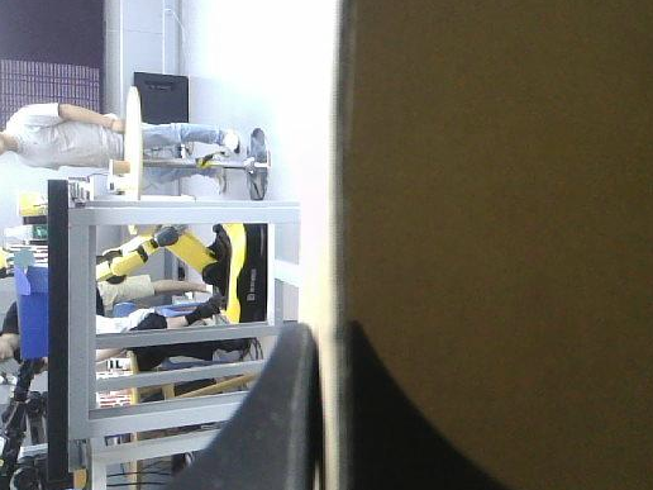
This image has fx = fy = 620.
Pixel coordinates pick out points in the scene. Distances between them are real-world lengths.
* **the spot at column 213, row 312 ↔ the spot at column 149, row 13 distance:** 251.0 centimetres.
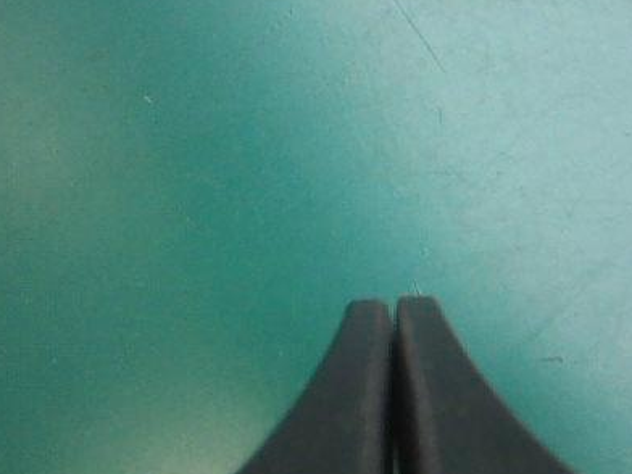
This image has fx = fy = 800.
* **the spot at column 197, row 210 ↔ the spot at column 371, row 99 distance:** 8.2 centimetres.
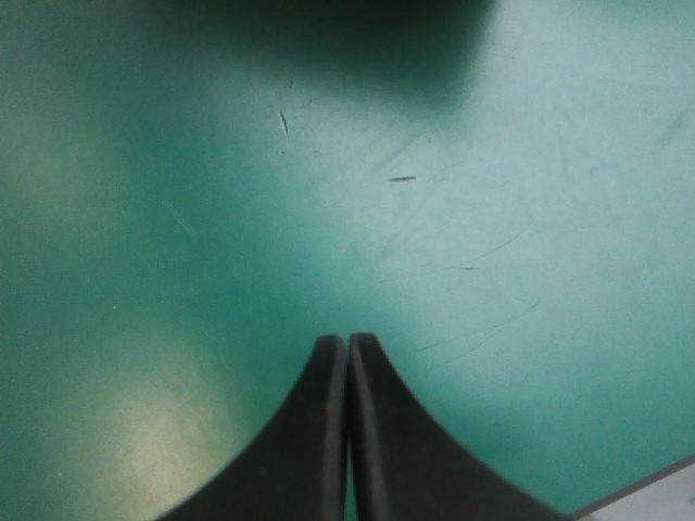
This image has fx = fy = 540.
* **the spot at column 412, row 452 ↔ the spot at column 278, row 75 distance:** 16.9 centimetres.
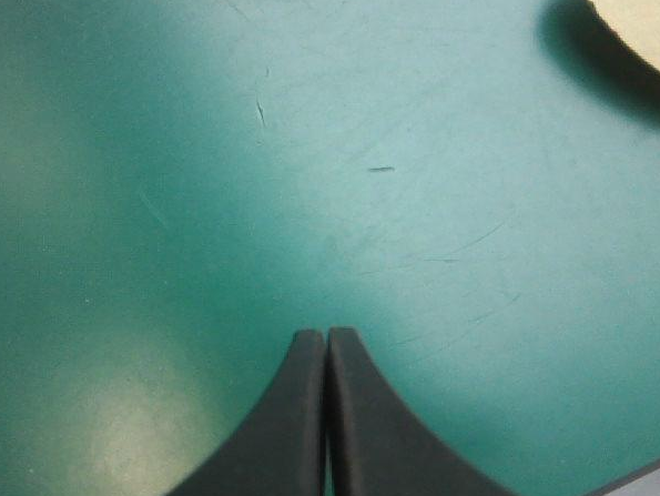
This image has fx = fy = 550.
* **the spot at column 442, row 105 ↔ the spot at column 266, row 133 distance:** 6.6 centimetres.
